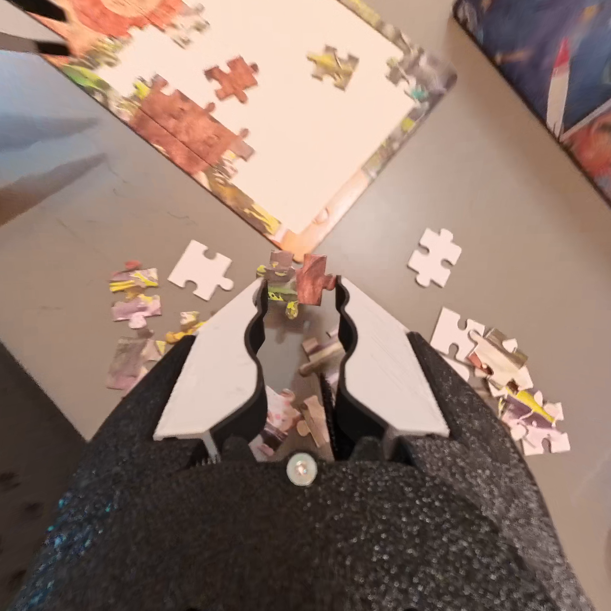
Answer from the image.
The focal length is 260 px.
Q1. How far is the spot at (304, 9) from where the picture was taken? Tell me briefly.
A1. 21.8 cm.

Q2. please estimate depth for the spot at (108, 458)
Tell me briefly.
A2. 5.7 cm, roughly.

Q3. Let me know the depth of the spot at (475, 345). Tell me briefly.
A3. That's 18.8 cm.

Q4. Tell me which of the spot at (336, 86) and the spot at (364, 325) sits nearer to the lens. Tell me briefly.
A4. The spot at (364, 325) is in front.

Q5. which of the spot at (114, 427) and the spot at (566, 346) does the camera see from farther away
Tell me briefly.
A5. It would be the spot at (566, 346).

